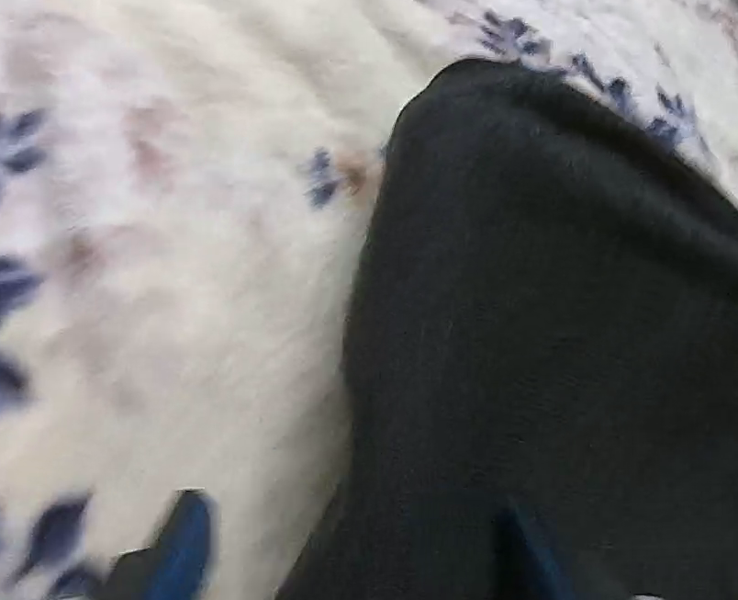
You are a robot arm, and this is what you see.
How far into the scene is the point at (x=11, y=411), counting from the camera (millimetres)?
approximately 116 mm

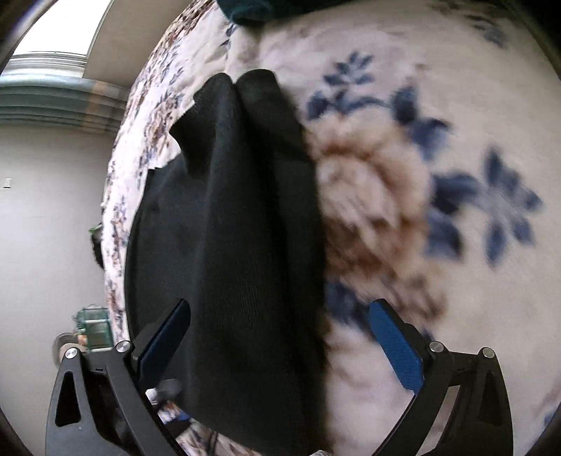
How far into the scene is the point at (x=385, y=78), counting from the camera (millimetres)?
approximately 102 mm

